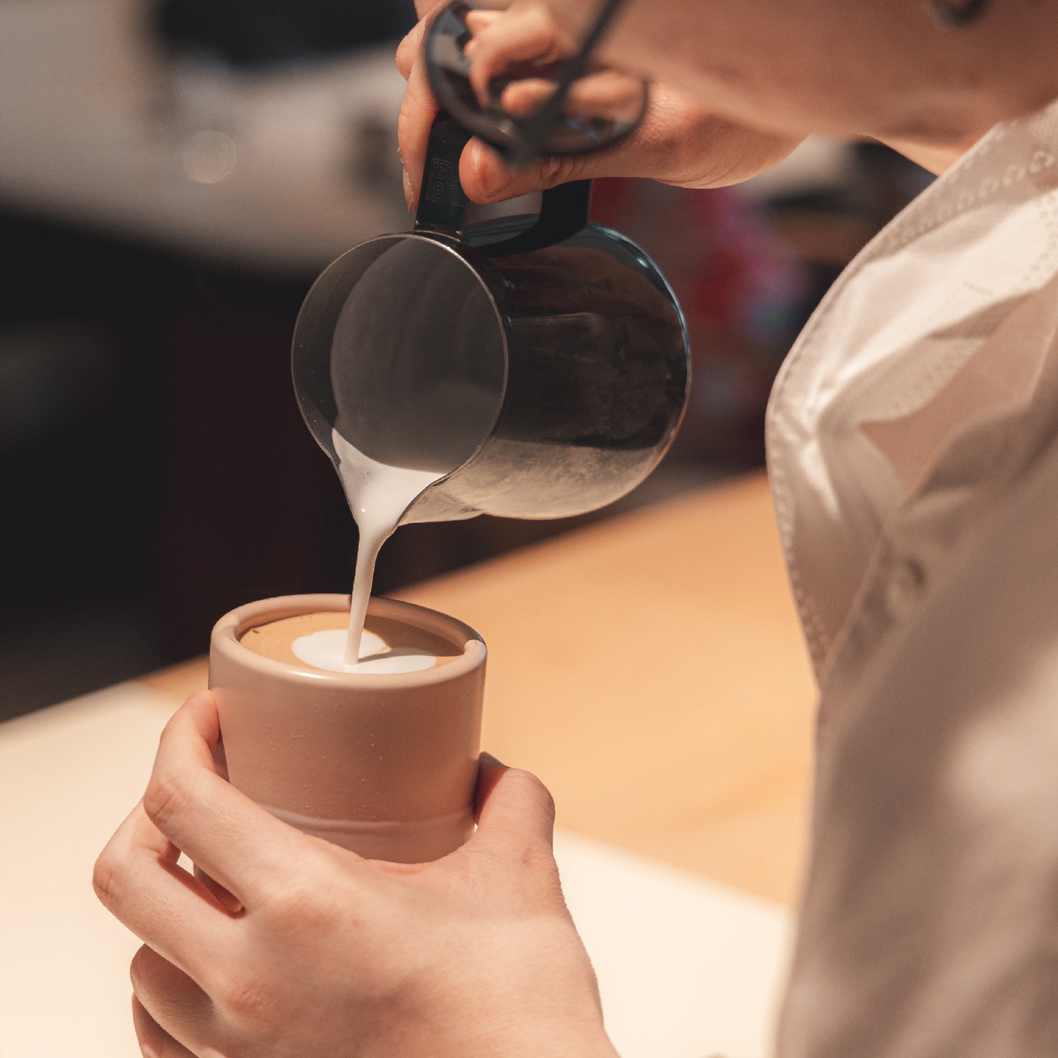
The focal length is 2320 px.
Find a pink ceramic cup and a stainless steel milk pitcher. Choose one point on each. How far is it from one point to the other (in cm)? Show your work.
Pink ceramic cup: at (351, 737), depth ≈ 64.3 cm
Stainless steel milk pitcher: at (494, 355), depth ≈ 67.1 cm
Gap in the image plane ≈ 11.5 cm
Depth gap = 67.1 - 64.3 = 2.8 cm
Straight-line distance = √(gap in the image plane² + depth gap²) = √(11.5² + 2.8²) = 11.8 cm
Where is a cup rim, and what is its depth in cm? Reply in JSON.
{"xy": [344, 604], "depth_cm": 71.2}
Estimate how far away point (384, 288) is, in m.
0.69
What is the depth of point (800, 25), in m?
0.51
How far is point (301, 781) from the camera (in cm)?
64.8
